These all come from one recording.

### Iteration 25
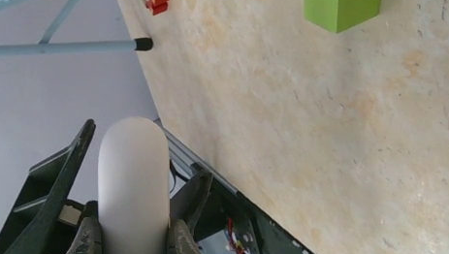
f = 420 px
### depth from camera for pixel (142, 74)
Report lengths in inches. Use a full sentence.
Pixel (142, 74) lies at roughly 31.7 inches from the camera.

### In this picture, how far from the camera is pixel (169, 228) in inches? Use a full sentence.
From the lens, pixel (169, 228) is about 5.0 inches away.

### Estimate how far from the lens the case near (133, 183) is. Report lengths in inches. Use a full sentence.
The case near (133, 183) has a depth from the camera of 5.1 inches.

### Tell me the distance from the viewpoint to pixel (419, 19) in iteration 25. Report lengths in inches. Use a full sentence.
The distance between the lens and pixel (419, 19) in iteration 25 is 8.0 inches.

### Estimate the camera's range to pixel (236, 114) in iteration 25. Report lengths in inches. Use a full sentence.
The camera is separated from pixel (236, 114) in iteration 25 by 17.4 inches.


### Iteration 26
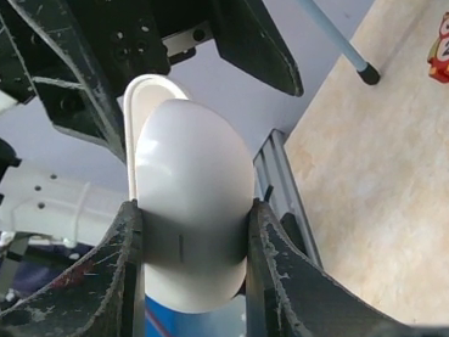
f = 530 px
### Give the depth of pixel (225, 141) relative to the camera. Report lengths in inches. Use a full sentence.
Measured from the camera, pixel (225, 141) is 5.0 inches away.

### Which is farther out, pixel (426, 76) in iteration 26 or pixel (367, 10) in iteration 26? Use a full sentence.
Ranking pixel (426, 76) in iteration 26 and pixel (367, 10) in iteration 26 by depth, the farther comes out as pixel (367, 10) in iteration 26.


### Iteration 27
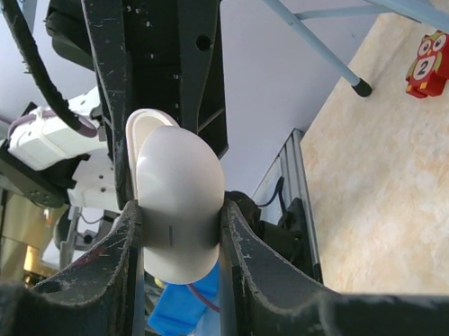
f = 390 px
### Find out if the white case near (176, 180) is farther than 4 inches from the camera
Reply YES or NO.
YES

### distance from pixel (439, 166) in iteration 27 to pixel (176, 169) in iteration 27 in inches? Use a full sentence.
Measured in 3D, the distance from pixel (439, 166) in iteration 27 to pixel (176, 169) in iteration 27 is 13.0 inches.

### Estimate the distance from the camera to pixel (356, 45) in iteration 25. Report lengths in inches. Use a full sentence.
The range from the camera to pixel (356, 45) in iteration 25 is 9.7 inches.


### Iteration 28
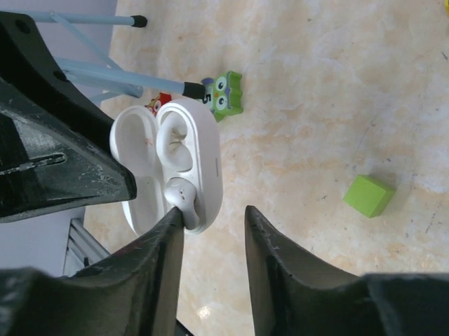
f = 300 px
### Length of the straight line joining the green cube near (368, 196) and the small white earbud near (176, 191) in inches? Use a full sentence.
The Euclidean distance from the green cube near (368, 196) to the small white earbud near (176, 191) measures 6.5 inches.

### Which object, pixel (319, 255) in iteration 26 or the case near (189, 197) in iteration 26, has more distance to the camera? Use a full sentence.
Seen from the camera, of pixel (319, 255) in iteration 26 and the case near (189, 197) in iteration 26 the further one is pixel (319, 255) in iteration 26.

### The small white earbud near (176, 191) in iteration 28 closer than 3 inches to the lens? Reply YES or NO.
NO

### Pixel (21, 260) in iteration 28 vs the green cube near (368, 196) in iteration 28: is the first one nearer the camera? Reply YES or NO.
NO

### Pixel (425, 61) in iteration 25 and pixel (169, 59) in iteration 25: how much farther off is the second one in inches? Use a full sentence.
Seen from the camera, pixel (169, 59) in iteration 25 lies further off than pixel (425, 61) in iteration 25 by about 14.1 inches.

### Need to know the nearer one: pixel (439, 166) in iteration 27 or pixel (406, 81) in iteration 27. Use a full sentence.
Comparing how far pixel (439, 166) in iteration 27 and pixel (406, 81) in iteration 27 are from the camera, the nearer is pixel (439, 166) in iteration 27.

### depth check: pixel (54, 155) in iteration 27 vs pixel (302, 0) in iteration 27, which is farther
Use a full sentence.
Comparing pixel (54, 155) in iteration 27 with pixel (302, 0) in iteration 27, the object at greater depth is pixel (302, 0) in iteration 27.

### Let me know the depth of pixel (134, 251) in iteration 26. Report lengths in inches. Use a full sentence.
Seen from the camera, pixel (134, 251) in iteration 26 lies at a depth of 4.3 inches.

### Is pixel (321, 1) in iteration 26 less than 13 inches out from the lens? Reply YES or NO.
NO

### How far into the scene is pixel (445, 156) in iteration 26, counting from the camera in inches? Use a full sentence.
The depth at pixel (445, 156) in iteration 26 is 18.2 inches.

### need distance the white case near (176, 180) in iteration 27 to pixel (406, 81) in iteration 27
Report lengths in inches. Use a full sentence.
The vector from the white case near (176, 180) in iteration 27 to pixel (406, 81) in iteration 27 has a length of 17.5 inches.

